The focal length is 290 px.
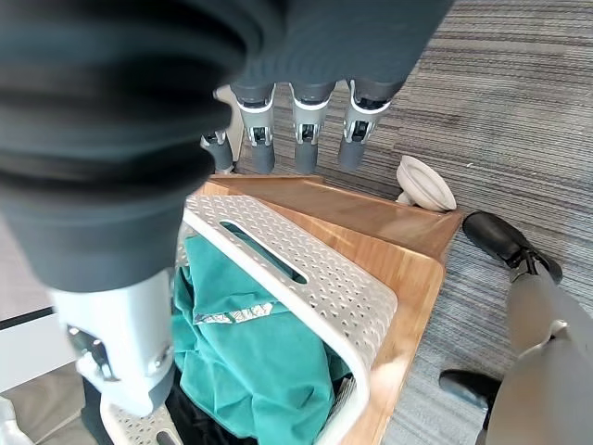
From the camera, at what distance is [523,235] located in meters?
0.542

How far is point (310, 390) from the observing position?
10.41 inches

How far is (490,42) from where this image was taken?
0.520 metres

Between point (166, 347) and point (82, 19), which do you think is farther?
point (166, 347)

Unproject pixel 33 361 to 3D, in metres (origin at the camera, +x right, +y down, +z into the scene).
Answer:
(-0.304, 0.153, 0.354)

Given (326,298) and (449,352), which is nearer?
(326,298)

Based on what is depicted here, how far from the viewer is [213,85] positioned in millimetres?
61

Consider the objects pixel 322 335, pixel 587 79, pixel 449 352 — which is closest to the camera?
pixel 322 335

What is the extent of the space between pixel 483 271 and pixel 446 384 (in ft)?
0.889

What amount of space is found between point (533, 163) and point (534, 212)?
0.088 m

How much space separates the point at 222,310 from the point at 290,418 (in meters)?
0.115

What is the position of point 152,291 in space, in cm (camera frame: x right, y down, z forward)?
(-2.9, 1.2, 6.5)

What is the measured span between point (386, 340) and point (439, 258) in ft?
0.300

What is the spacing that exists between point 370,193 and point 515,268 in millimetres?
314

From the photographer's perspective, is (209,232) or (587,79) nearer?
(209,232)

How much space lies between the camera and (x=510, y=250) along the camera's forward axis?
1.737 feet

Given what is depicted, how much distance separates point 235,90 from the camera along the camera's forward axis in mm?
122

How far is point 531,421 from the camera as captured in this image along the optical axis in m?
0.193

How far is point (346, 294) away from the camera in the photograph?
22.3cm

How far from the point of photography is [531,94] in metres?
0.504

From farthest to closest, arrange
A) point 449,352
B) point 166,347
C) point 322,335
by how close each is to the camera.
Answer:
point 449,352 > point 322,335 > point 166,347

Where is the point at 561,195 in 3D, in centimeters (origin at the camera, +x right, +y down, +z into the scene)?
(48.2, -7.0, 50.4)

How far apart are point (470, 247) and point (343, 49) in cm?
64.1
